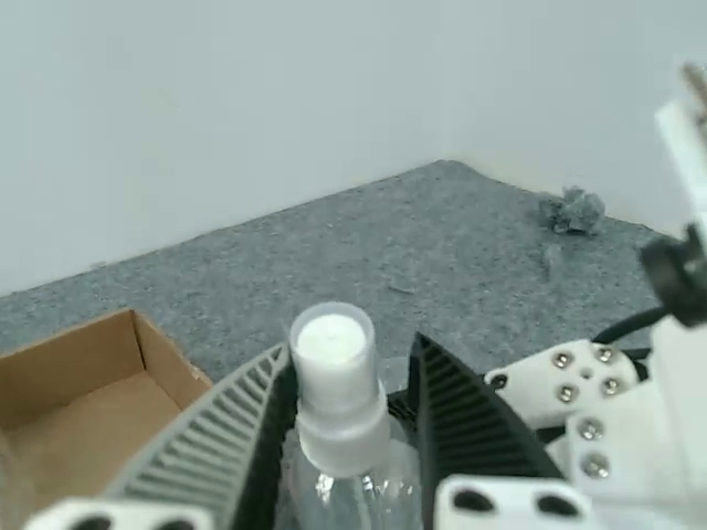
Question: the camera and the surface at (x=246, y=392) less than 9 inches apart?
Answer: Yes

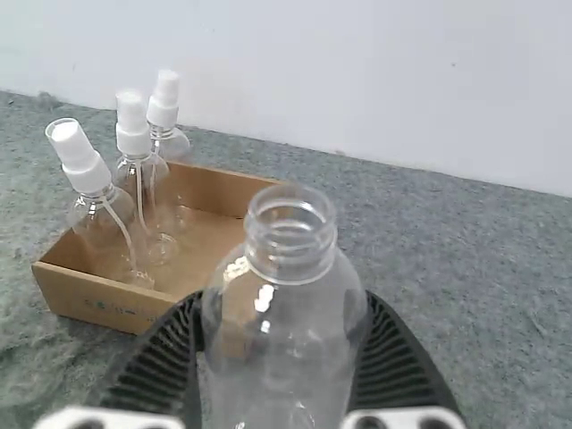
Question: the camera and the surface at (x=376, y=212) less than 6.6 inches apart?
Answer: No

